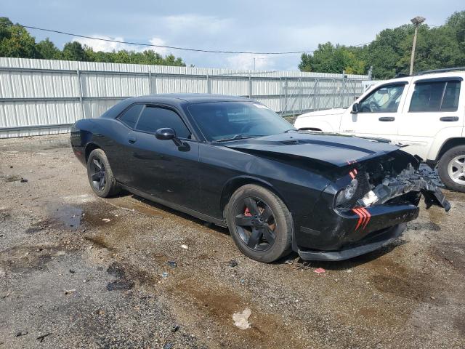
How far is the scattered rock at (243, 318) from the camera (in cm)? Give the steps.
Endpoints: (245, 308), (245, 329)
Actual size: about 15.8 cm
Size in pixels = 329 - 308 = 21 px
Focal length: about 380 px
Depth = focal length * actual size / size in pixels = 380 * 15.8 / 21 = 285.9 cm
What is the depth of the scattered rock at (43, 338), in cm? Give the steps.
Endpoints: (37, 340), (51, 332)
Actual size: about 10.8 cm
Size in pixels = sqrt((51 - 37)^2 + (340 - 332)^2) = 16 px
Depth = focal length * actual size / size in pixels = 380 * 10.8 / 16 = 256.5 cm
